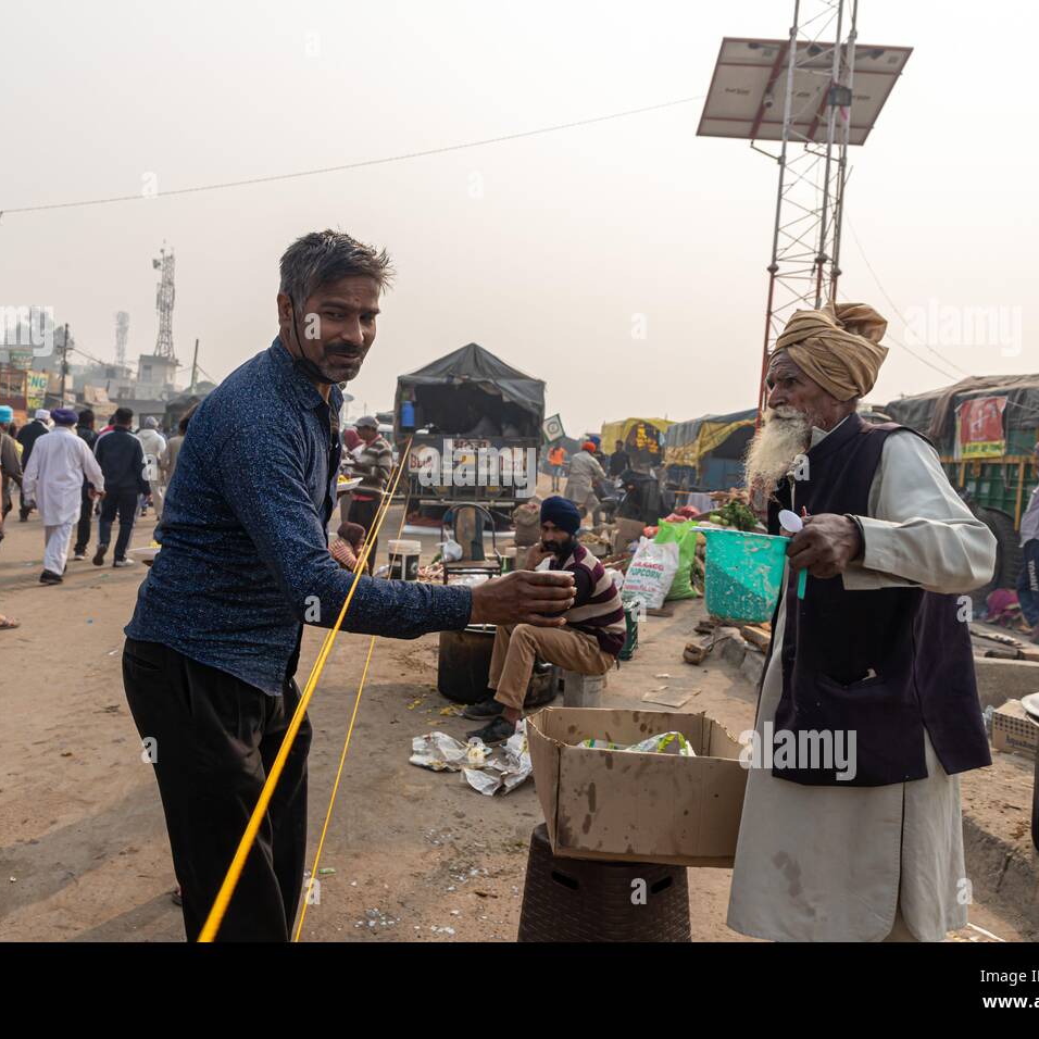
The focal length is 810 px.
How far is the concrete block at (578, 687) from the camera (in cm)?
518.4
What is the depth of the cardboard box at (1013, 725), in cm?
495.7
